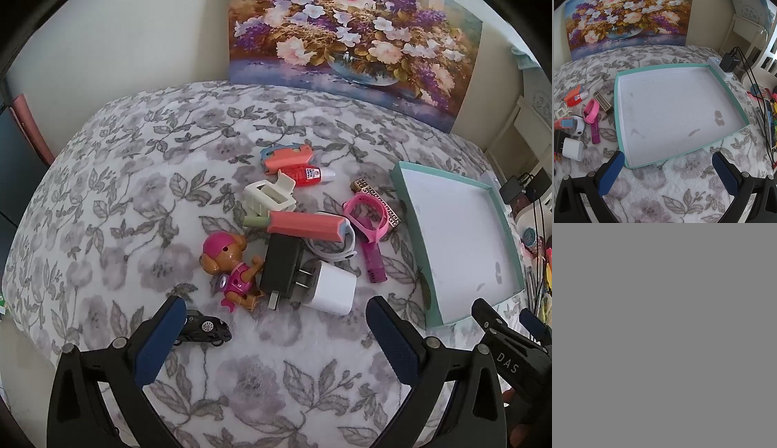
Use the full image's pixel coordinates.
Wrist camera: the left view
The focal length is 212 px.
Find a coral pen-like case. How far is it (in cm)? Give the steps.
Position in the image: (307, 224)
Edge pixels: (293, 236), (296, 212)
Span in pixels = √((296 − 293)² + (236 − 212)²) = 24 px
Physical span ≈ 2.1 cm
Distance = focal length × physical span ÷ span in pixels = 212 × 2.1 ÷ 24 = 18.6 cm
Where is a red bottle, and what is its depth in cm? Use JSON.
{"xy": [306, 174], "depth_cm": 25.4}
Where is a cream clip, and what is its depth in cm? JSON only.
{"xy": [267, 196], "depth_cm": 22.2}
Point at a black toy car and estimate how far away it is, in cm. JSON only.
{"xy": [204, 327], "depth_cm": 15.9}
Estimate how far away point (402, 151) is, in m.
0.317
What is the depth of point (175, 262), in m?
0.217
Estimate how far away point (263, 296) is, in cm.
20.4
